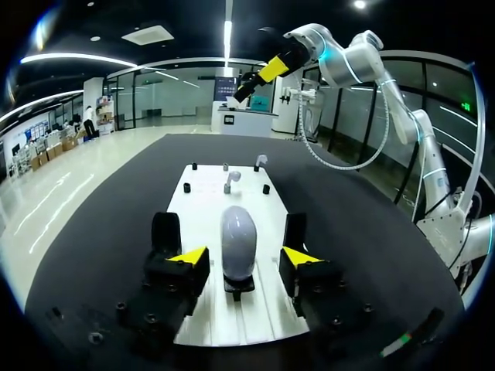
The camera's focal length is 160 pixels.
How wide does the pale lavender-grey earbud case measure?
[A] 2.0 centimeters [B] 12.9 centimeters [C] 3.7 centimeters [D] 6.9 centimeters

[A] 2.0 centimeters

Depth of the pale lavender-grey earbud case from the viewer?
[A] 8.9 centimeters [B] 4.4 centimeters

[A] 8.9 centimeters

Judging from the image, how far is the pale lavender-grey earbud case @ x=238, y=241 from the black stand @ x=239, y=287?
[A] 7.7 centimeters [B] 15.8 centimeters [C] 3.8 centimeters [D] 32.2 centimeters

[C] 3.8 centimeters

